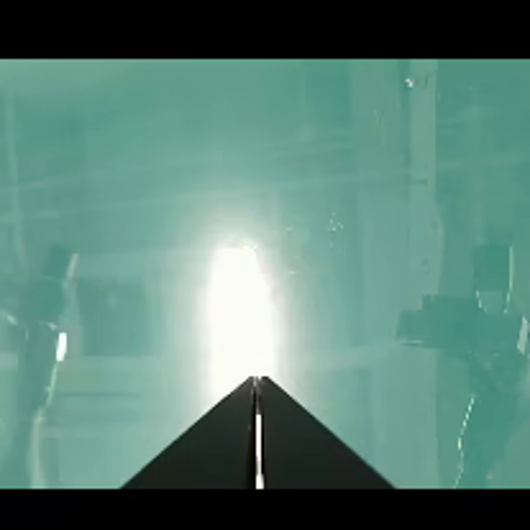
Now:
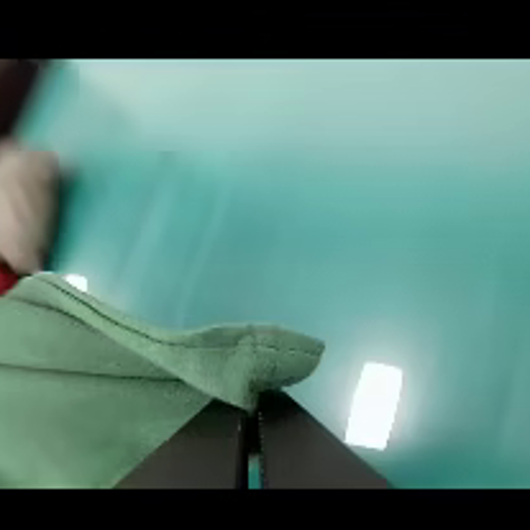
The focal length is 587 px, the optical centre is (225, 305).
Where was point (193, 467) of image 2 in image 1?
on the gripper
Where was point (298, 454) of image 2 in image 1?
on the gripper
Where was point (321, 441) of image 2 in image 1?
on the gripper
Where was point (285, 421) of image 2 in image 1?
on the gripper
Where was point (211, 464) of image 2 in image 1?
on the gripper
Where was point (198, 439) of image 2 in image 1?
on the gripper
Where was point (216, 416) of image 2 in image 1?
on the gripper
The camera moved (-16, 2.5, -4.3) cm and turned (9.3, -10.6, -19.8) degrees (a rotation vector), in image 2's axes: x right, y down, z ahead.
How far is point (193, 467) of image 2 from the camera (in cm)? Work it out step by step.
In image 1: it moves with the camera, so can't triangulate
Depth by eye ≈ 11.1 cm
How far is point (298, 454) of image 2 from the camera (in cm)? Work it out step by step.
In image 1: it moves with the camera, so can't triangulate
Depth by eye ≈ 11.7 cm
